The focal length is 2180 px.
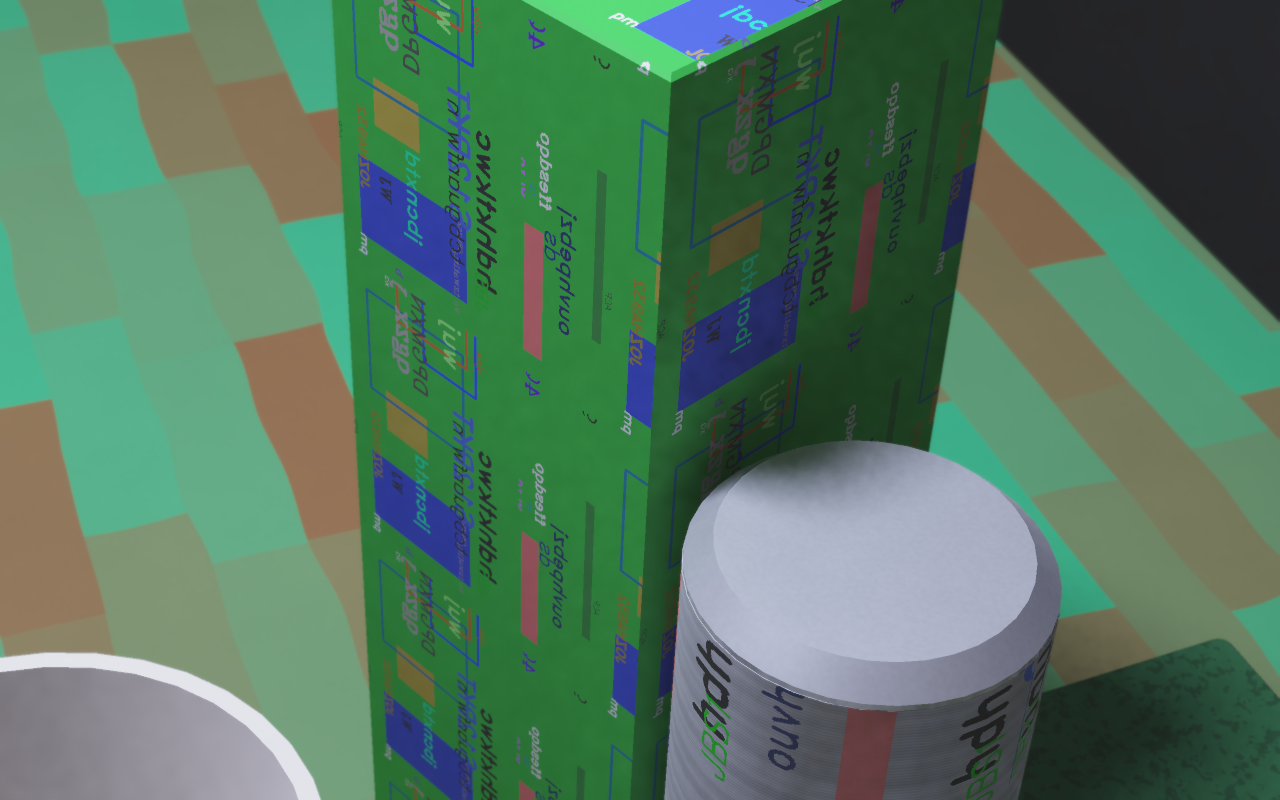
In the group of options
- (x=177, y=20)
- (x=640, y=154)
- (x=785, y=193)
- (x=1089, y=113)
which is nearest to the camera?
(x=640, y=154)

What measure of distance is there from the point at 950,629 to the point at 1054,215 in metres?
0.34

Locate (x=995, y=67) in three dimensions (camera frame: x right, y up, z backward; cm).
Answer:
(11.0, 10.3, -67.1)

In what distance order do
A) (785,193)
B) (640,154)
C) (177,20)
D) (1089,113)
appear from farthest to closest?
(1089,113) > (177,20) > (785,193) > (640,154)

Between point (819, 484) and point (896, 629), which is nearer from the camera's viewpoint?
point (896, 629)

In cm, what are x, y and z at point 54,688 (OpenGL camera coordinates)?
(-9.1, -4.5, -33.8)

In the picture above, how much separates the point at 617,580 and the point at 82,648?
178mm

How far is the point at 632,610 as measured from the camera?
333 mm

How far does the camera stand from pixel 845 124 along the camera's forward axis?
1.005ft

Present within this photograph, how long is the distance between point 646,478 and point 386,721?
121mm

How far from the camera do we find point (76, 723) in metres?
0.34

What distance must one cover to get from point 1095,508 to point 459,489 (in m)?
0.21

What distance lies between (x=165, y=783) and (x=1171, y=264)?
0.34 metres

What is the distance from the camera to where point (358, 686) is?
1.507ft

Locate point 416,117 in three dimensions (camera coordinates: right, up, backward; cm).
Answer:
(-3.3, 4.1, -31.8)

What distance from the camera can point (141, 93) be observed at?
0.64 m

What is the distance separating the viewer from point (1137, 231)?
0.60 meters

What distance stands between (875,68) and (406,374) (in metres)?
0.10

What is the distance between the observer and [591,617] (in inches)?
13.48

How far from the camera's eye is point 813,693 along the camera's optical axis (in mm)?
285

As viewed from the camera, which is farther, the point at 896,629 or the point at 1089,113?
the point at 1089,113

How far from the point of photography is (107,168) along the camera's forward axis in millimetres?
608
